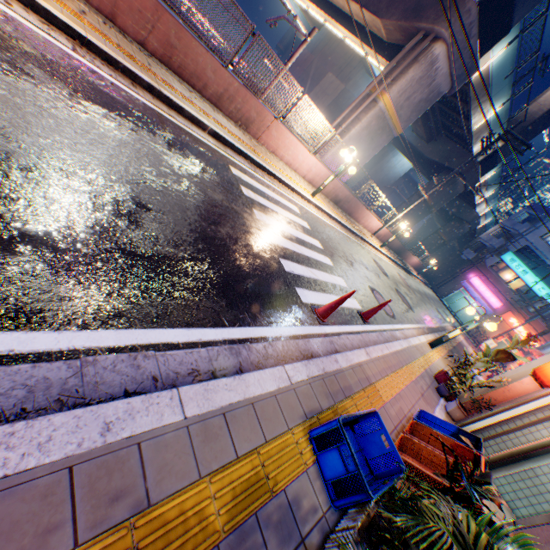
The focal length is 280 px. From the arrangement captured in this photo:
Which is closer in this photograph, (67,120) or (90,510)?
(90,510)

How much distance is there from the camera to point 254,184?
24.5ft

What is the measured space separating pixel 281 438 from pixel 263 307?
1.85 metres

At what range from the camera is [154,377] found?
216 cm

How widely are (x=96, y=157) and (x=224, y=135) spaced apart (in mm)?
4852

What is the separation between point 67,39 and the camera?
182 inches

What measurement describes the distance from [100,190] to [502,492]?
9.13 metres

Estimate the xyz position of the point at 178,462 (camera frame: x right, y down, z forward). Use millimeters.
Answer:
(-610, 1184, 1734)

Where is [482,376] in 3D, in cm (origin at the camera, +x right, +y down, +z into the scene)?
(1264, 620, 1675)

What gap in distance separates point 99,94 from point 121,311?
401 centimetres

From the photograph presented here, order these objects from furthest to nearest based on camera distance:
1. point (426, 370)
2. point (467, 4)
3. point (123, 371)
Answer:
point (467, 4)
point (426, 370)
point (123, 371)

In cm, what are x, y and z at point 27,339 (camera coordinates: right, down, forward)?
(-157, 41, 174)

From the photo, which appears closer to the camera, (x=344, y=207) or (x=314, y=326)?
(x=314, y=326)

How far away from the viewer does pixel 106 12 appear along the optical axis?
19.6 feet

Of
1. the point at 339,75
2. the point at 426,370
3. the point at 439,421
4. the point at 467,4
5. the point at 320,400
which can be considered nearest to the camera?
the point at 320,400

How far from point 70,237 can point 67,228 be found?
110 mm

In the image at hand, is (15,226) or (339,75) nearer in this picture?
(15,226)

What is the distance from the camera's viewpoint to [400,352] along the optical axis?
6.95 metres

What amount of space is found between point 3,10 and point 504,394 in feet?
37.1

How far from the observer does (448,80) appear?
13703 mm

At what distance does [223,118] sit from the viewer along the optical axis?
8.61 m

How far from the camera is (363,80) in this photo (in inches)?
977

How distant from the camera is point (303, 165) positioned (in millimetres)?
12109
